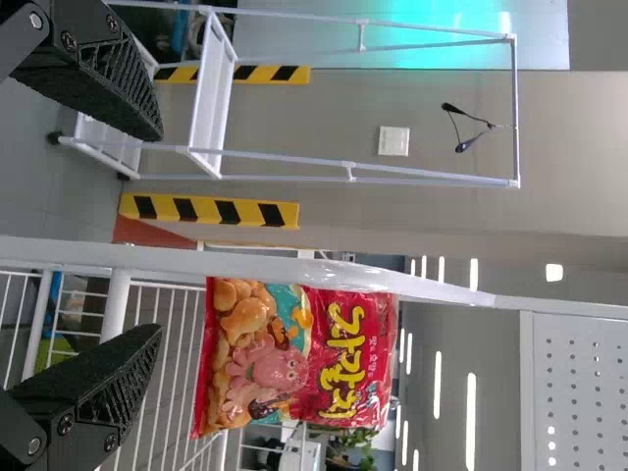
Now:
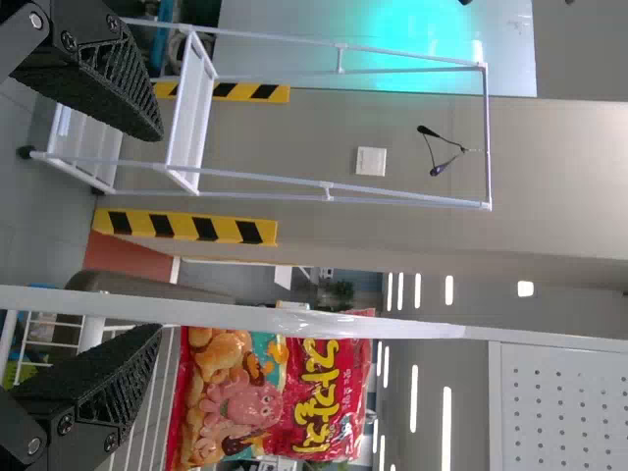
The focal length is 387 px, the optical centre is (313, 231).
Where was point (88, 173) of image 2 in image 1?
[114, 157]
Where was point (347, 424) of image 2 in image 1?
[374, 391]
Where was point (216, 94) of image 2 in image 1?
[236, 77]
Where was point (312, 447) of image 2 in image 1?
[338, 413]
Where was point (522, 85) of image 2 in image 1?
[553, 58]
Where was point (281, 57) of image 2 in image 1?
[301, 37]
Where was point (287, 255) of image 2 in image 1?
[309, 239]
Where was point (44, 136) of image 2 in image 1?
[72, 121]
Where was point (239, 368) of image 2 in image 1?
[265, 332]
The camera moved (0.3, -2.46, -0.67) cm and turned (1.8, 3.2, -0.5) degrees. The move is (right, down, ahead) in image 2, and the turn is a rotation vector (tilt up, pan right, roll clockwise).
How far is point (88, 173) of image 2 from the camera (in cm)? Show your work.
In image 1: (114, 157)
Lens distortion: small
With the camera's turn undone = (114, 157) rotated by (-1.8, -3.2, 0.5) degrees = (88, 166)
Disparity in y = 166 - 173 = -7 px, too small to triangulate
Depth by eye ≈ 147.2 cm
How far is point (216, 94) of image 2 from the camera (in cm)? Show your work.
In image 1: (236, 77)
Lens distortion: small
With the camera's turn undone = (236, 77) rotated by (-1.8, -3.2, 0.5) degrees = (216, 88)
Disparity in y = 88 - 94 = -6 px, too small to triangulate
Depth by eye ≈ 173.5 cm
